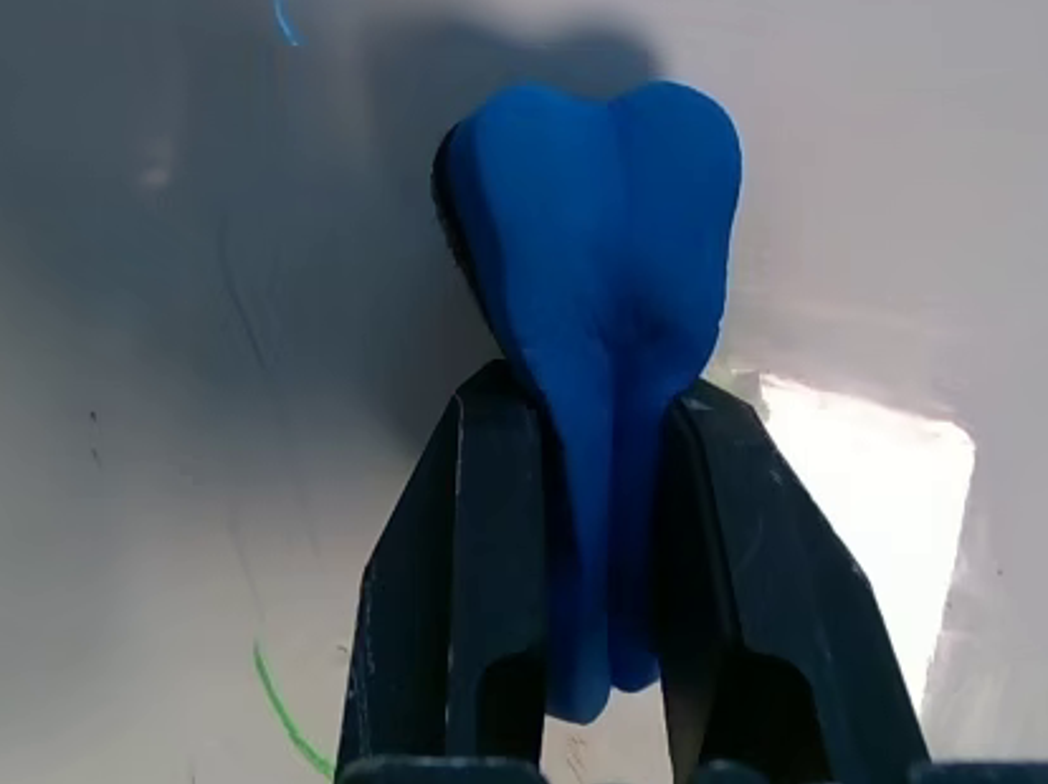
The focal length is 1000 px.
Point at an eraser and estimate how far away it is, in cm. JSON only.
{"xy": [596, 269], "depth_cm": 11.1}
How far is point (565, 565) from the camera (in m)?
0.11
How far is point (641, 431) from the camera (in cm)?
11.4
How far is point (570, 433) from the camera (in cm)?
10.8
